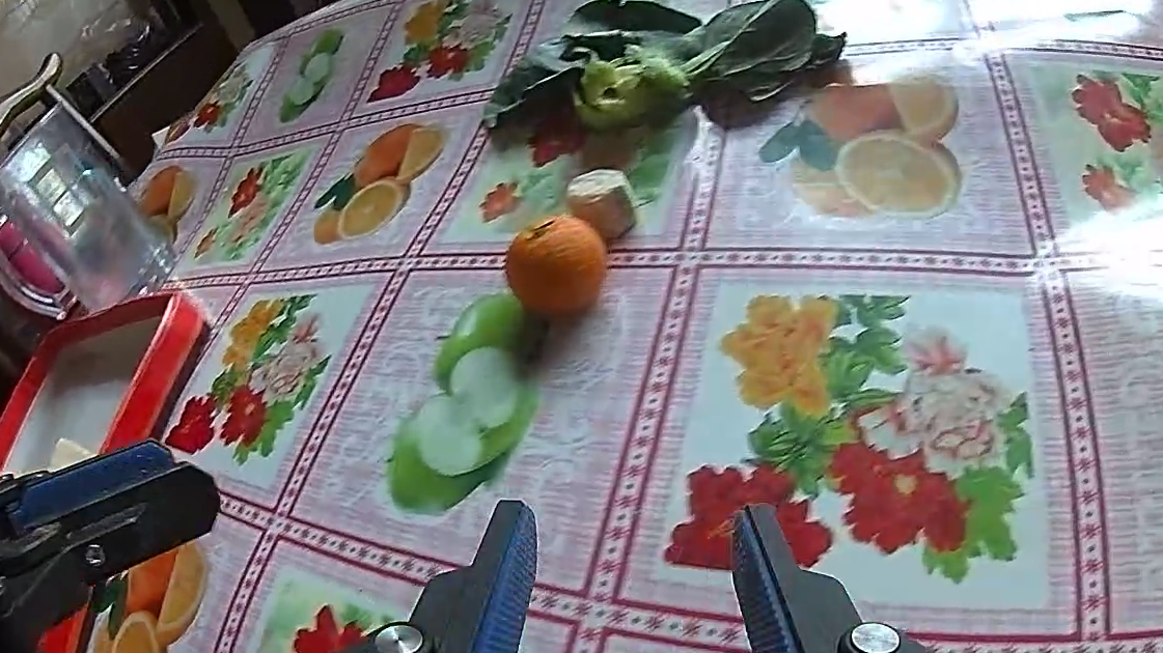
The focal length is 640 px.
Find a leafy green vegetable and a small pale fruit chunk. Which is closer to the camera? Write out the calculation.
Leafy green vegetable: pixel (663, 67), depth: about 25.2 cm
Small pale fruit chunk: pixel (603, 202), depth: about 22.4 cm
Comparison: 22.4 < 25.2
Closer to the camera: small pale fruit chunk
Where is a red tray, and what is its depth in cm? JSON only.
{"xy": [155, 368], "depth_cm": 24.2}
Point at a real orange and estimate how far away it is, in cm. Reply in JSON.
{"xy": [556, 266], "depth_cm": 20.1}
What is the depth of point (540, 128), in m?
0.294
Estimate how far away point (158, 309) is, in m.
0.278
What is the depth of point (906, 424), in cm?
16.0
